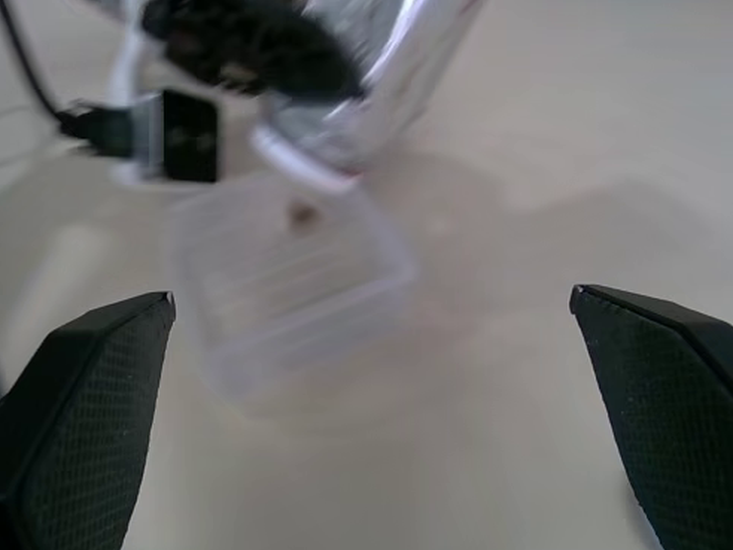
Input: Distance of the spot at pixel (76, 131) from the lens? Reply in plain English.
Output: 0.242 m from the camera.
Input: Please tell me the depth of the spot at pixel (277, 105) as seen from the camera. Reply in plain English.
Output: Depth: 0.227 m.
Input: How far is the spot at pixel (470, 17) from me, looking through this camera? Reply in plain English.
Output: About 0.225 m.
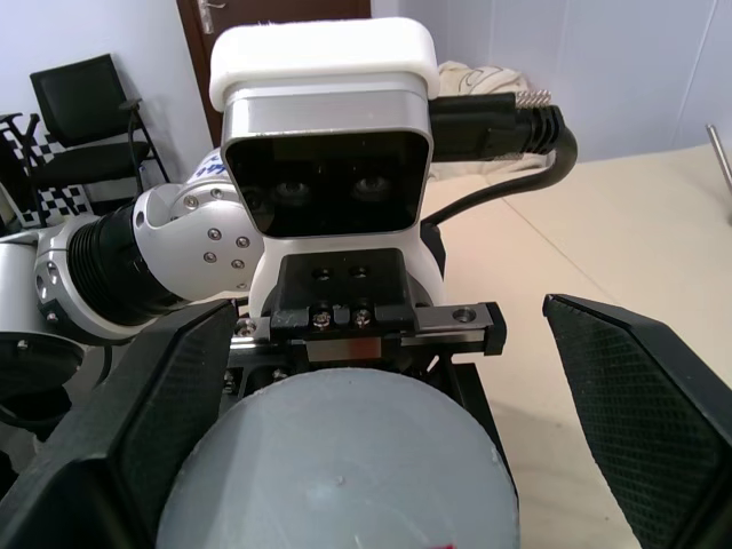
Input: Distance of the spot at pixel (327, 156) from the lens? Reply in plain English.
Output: 0.095 m from the camera.
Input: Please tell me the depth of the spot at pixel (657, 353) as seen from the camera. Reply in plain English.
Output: Depth: 0.067 m.
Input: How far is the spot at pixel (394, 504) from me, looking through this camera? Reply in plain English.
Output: About 0.066 m.
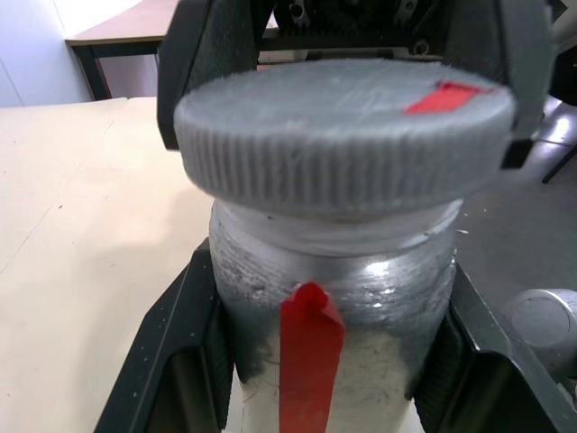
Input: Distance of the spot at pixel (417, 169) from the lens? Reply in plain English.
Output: 0.049 m from the camera.
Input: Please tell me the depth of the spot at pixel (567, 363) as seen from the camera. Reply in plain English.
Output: Depth: 0.282 m.
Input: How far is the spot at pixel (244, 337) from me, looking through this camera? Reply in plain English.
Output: About 0.064 m.
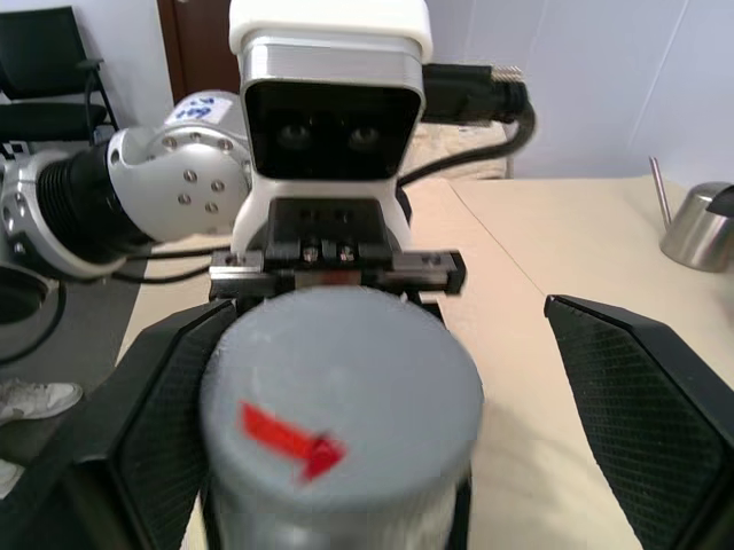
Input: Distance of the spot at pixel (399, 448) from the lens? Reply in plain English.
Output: 0.067 m from the camera.
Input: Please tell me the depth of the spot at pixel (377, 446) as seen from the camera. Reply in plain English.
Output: Depth: 0.067 m.
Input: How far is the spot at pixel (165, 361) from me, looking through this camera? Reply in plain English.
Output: About 0.066 m.
